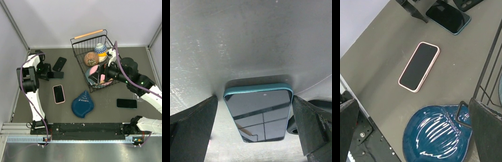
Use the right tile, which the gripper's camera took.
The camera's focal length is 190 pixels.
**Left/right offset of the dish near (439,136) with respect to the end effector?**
Around 5.5 centimeters right.

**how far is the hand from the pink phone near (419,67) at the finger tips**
The pink phone near (419,67) is 40.3 centimeters away.

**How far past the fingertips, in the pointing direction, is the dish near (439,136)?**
About 9.5 centimeters, forward only.

